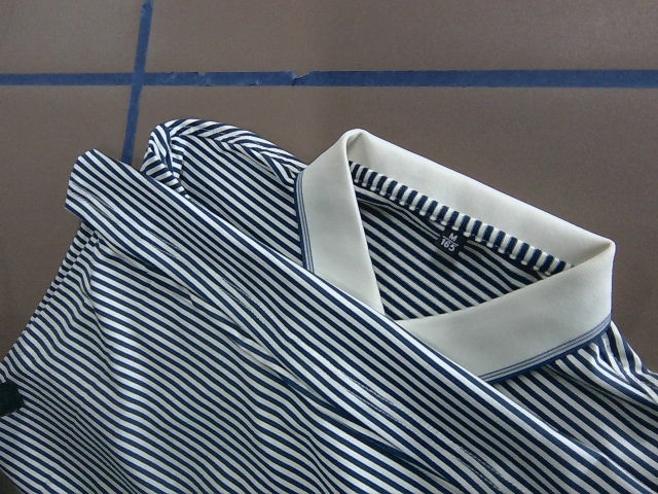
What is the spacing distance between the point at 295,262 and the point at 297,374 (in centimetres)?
6.6

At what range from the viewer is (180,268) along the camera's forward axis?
0.303 meters

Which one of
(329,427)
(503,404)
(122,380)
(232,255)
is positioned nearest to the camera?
(503,404)

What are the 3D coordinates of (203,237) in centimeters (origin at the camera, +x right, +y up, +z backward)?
(-8.0, 0.5, -29.7)

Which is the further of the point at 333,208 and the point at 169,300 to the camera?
the point at 169,300

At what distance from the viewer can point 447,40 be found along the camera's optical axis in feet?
0.937

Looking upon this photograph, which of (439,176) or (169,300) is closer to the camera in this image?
(439,176)

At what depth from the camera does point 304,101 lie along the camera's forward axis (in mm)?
308

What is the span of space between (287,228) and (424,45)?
0.139 metres

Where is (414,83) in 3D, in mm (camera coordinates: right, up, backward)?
(51, 98, -289)

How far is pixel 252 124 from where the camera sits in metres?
0.319

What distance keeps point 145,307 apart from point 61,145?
156 millimetres

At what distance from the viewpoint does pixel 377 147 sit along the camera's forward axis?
281mm

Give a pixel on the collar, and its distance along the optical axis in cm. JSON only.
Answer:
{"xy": [339, 226], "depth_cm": 28.0}

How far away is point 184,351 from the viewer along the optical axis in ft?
1.000

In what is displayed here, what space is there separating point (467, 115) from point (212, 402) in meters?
0.233

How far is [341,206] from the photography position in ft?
0.918

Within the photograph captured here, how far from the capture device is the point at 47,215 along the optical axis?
1.205 feet
